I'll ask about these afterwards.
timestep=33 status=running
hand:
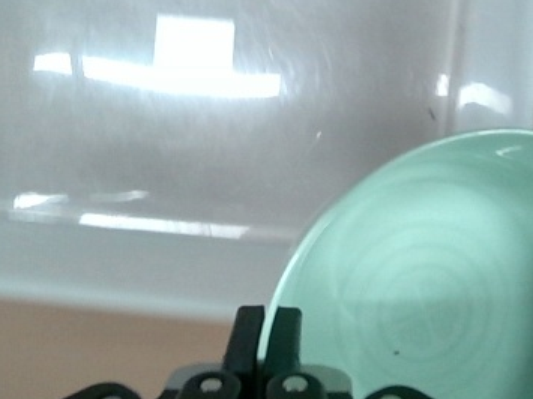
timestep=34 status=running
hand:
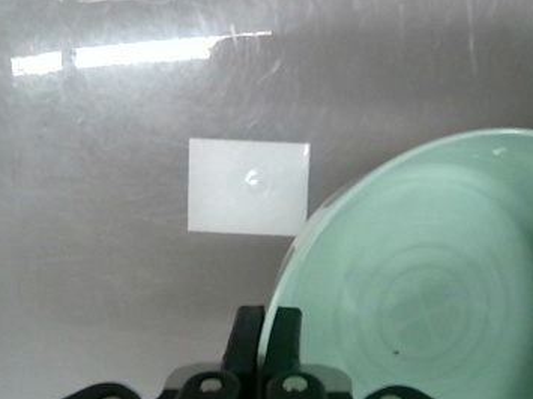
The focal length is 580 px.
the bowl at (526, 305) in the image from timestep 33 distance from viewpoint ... 19.0 cm
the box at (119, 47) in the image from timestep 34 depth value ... 21.0 cm
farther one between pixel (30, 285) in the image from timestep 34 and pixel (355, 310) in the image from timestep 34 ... Pixel (30, 285) in the image from timestep 34
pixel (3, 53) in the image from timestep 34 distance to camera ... 21.4 cm
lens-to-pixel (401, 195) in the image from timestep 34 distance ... 19.2 cm
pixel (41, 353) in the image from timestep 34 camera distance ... 24.3 cm
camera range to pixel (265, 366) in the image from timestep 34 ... 13.5 cm
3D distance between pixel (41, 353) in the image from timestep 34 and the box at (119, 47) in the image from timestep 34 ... 12.6 cm
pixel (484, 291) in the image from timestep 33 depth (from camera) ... 19.3 cm
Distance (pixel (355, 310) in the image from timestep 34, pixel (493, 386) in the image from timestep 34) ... 5.3 cm
